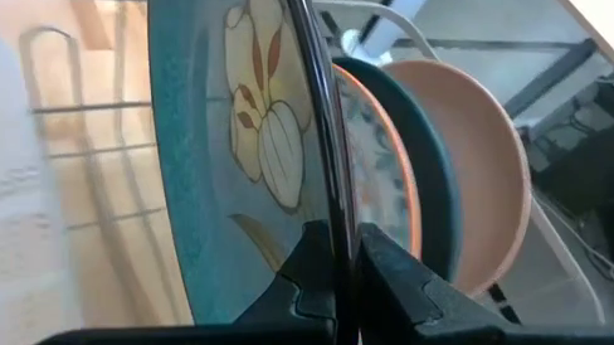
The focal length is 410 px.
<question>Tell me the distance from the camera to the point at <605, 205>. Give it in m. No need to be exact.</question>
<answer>The camera is 2.0 m from the point at <605, 205>.</answer>
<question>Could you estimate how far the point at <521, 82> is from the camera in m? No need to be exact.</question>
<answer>Roughly 2.6 m from the viewpoint.</answer>
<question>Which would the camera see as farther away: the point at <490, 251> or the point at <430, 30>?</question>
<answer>The more distant is the point at <430, 30>.</answer>
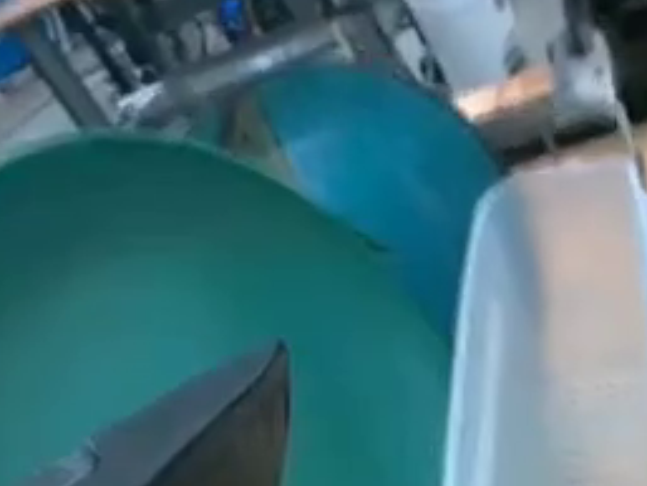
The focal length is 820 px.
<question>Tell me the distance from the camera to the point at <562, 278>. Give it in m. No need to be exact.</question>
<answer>The camera is 0.3 m from the point at <562, 278>.</answer>
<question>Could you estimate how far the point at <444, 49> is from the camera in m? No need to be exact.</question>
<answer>Roughly 3.0 m from the viewpoint.</answer>
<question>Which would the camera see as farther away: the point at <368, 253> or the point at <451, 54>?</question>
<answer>The more distant is the point at <451, 54>.</answer>
